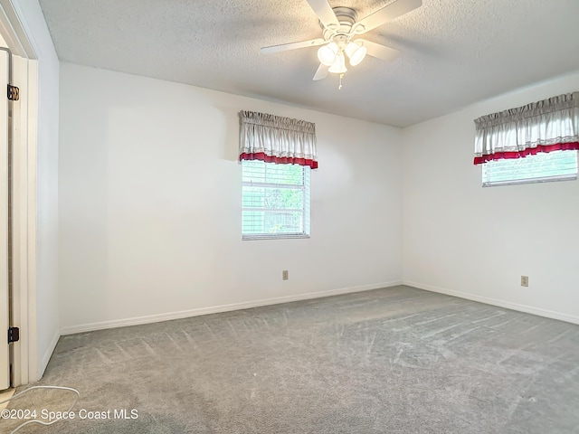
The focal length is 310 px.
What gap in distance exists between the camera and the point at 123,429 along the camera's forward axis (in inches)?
59.4

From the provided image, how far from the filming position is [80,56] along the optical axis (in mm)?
2699

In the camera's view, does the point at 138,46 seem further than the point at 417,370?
Yes

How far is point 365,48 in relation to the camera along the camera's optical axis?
7.21 ft

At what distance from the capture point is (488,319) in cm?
320

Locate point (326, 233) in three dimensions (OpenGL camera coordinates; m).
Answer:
(0.50, -0.23, -4.19)

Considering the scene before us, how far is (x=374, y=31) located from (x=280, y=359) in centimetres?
259

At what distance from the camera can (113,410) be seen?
1661mm

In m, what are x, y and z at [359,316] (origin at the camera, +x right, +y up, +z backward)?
(0.75, -1.07, -3.28)

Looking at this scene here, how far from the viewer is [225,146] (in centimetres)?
351

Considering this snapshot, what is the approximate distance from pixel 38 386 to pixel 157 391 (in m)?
0.75

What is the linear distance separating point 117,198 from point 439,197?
4073 millimetres

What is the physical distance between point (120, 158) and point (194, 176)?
28.3 inches

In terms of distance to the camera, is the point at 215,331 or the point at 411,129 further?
the point at 411,129

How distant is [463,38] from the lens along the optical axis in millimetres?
2432

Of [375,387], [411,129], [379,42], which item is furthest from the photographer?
[411,129]

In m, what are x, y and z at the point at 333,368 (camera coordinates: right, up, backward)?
(0.31, -1.05, -2.13)

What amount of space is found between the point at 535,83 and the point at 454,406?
3388 millimetres

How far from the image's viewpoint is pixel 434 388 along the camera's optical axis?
1.89m

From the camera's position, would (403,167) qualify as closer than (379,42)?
No

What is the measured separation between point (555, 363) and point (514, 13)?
250 centimetres

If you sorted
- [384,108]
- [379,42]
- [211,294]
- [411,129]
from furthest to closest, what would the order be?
[411,129] → [384,108] → [211,294] → [379,42]

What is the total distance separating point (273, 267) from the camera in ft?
12.4
